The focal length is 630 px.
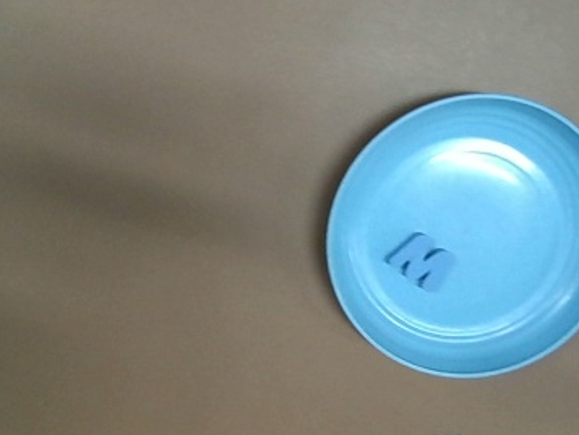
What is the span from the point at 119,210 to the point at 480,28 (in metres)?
0.272

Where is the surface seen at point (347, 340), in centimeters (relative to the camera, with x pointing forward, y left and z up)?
(45.9, -4.3, -9.0)

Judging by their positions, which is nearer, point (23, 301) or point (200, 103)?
point (200, 103)

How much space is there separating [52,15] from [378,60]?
21.5 cm

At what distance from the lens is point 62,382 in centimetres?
46.7

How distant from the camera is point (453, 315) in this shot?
1.469 feet

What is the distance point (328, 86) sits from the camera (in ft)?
1.370

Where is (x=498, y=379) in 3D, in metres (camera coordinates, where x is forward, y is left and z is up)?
(0.466, -0.156, -0.121)

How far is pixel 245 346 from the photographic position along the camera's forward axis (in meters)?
0.460

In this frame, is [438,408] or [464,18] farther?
[438,408]

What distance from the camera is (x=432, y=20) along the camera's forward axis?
408 mm

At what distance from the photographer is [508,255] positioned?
17.28 inches

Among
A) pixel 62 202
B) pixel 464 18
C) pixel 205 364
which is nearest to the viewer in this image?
pixel 464 18

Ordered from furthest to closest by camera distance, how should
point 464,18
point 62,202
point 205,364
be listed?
point 205,364 > point 62,202 > point 464,18

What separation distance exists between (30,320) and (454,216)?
12.32 inches

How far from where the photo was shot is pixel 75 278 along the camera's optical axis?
0.448m

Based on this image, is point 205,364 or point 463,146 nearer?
point 463,146

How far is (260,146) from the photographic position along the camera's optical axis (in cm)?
42.7

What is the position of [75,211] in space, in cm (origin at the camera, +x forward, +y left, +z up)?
(43.7, 14.9, 0.4)

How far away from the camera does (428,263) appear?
1.434 feet

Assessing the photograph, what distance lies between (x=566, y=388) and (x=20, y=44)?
1.504ft

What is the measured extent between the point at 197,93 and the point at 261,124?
0.048 meters

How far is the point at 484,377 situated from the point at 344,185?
0.186 m
